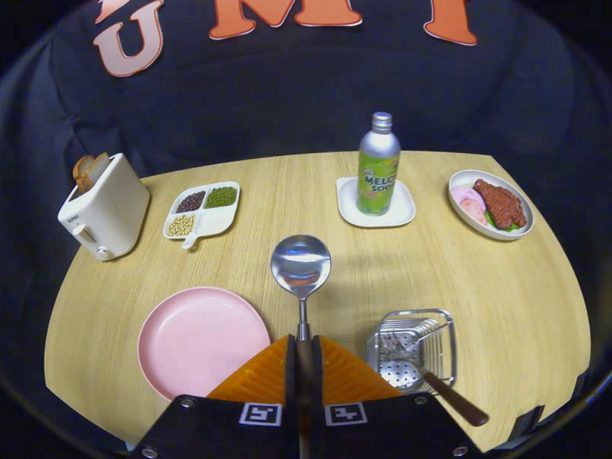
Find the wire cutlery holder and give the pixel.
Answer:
(416, 348)

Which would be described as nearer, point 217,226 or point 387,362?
point 387,362

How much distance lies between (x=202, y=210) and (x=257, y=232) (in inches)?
5.51

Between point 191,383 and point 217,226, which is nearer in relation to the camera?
point 191,383

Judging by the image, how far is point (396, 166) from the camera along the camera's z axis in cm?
33.5

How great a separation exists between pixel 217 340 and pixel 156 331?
100 mm

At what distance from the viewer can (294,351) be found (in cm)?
11.8

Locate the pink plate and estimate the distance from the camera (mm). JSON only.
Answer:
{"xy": [200, 338], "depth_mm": 292}

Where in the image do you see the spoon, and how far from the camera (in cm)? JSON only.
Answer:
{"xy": [300, 266], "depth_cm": 17.1}

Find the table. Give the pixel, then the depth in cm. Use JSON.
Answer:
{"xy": [496, 297], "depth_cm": 28.2}

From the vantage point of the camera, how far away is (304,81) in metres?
0.499

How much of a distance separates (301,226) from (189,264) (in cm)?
21.0

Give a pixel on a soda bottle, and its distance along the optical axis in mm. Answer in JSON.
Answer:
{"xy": [379, 167], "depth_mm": 333}

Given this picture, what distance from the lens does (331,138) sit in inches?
24.90

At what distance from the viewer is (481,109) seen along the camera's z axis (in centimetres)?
47.2

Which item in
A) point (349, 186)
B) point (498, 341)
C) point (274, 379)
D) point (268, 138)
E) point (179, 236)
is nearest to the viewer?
point (274, 379)

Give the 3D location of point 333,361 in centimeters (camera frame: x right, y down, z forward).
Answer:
(1.4, 7.4, 10.5)

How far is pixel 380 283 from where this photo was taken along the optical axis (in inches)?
13.16

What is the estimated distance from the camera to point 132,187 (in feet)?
1.513

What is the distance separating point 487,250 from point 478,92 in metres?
0.488

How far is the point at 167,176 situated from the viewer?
623mm

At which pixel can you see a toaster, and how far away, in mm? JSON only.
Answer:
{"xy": [106, 209], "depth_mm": 355}

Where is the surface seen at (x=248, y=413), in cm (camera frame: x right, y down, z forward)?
(-1.9, 6.9, 5.8)
